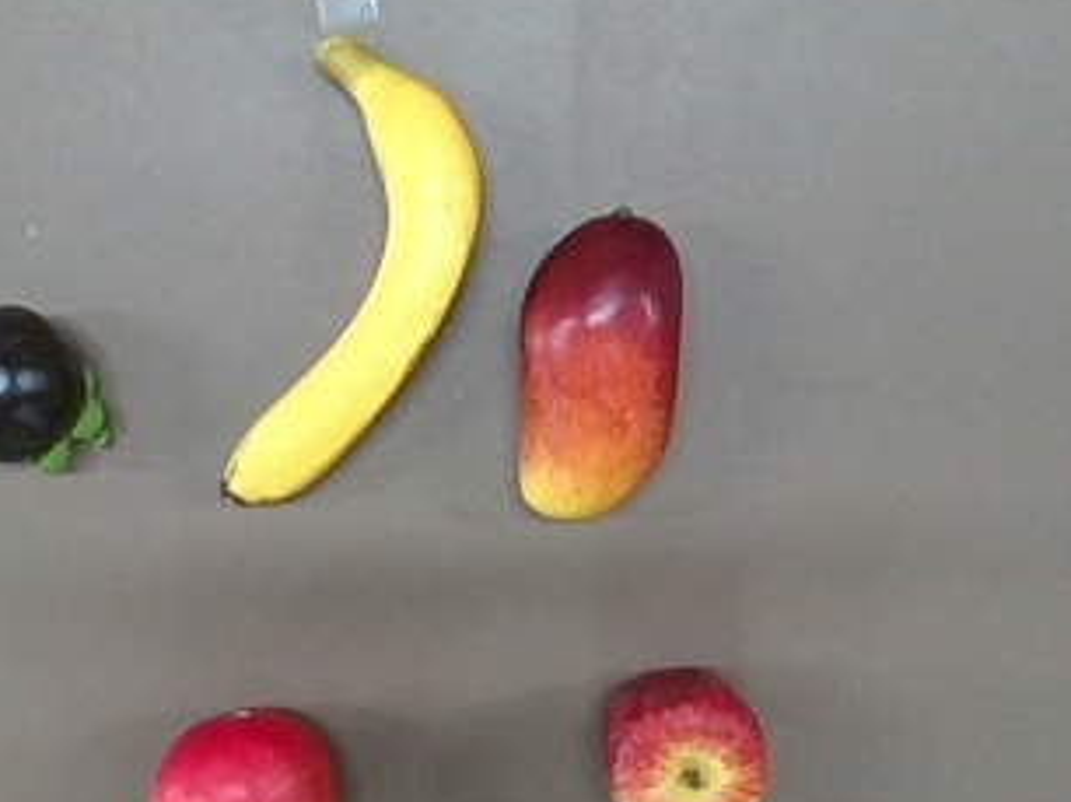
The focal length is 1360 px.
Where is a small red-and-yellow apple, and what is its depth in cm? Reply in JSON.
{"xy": [687, 747], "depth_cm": 53.1}
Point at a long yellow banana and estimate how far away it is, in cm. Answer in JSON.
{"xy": [428, 166], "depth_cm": 52.7}
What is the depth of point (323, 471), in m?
0.558
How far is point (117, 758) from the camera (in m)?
0.605
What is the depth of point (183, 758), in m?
0.555
